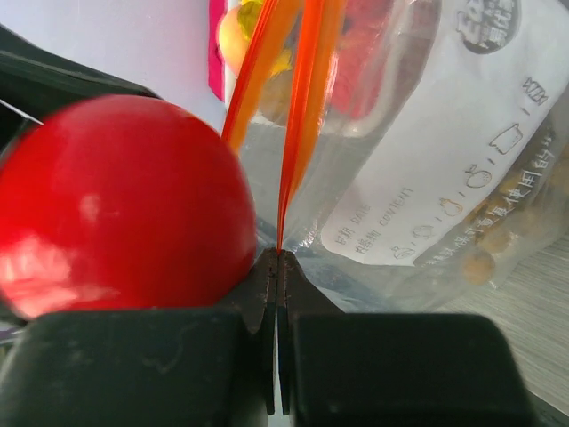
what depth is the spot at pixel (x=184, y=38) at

approx. 79.5 centimetres

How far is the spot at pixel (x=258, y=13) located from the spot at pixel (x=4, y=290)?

approx. 37.4 centimetres

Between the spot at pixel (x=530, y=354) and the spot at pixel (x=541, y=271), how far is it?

approx. 7.0 centimetres

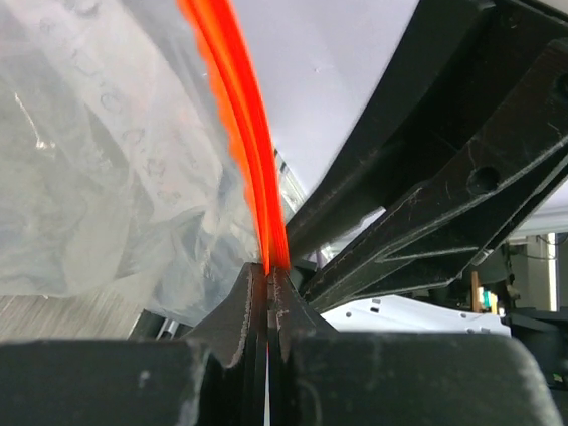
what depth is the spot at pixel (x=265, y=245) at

approx. 13.3 centimetres

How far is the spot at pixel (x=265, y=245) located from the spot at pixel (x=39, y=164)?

approx. 29.3 centimetres

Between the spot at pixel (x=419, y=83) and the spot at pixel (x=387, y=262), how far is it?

approx. 6.7 centimetres

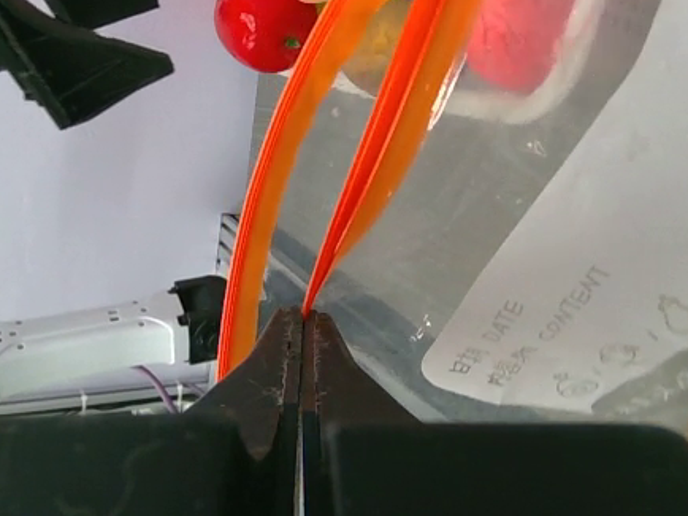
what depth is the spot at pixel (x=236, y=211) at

approx. 96.6 centimetres

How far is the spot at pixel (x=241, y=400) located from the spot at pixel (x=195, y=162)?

approx. 86.2 centimetres

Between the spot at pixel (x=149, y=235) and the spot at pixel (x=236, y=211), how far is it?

approx. 13.8 centimetres

